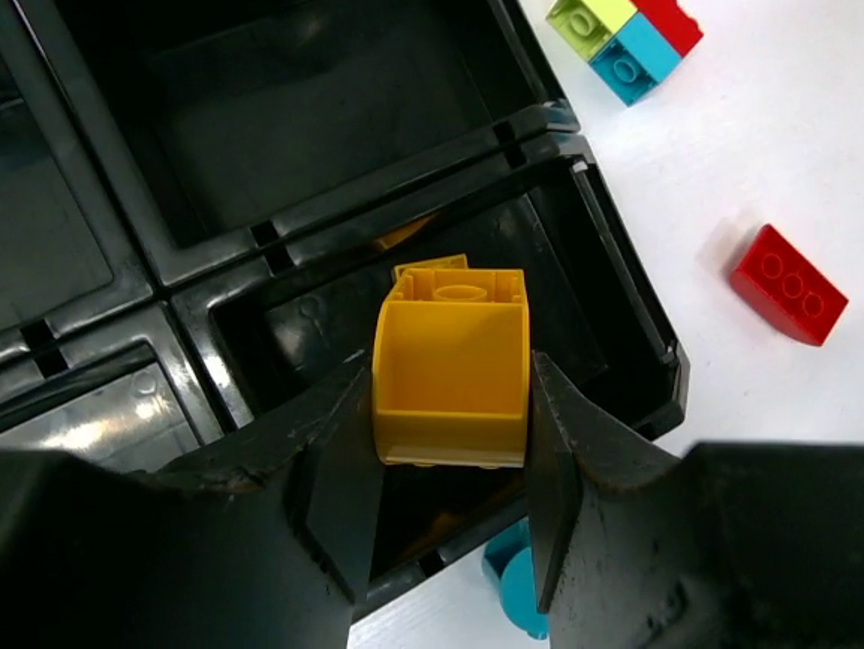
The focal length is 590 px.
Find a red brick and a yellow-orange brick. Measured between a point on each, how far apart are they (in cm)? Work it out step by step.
Red brick: at (789, 287), depth ≈ 30.2 cm
Yellow-orange brick: at (451, 355), depth ≈ 13.6 cm
Offset across the image ≈ 16.8 cm
Depth offset = 30.2 - 13.6 = 16.6 cm
Total distance = √(offset across the image² + depth offset²) = √(16.8² + 16.6²) = 23.6 cm
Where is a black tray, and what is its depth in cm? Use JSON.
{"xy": [638, 328], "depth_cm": 26.1}
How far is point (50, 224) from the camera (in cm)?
24.2
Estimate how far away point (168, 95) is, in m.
0.255
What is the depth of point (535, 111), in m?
0.214
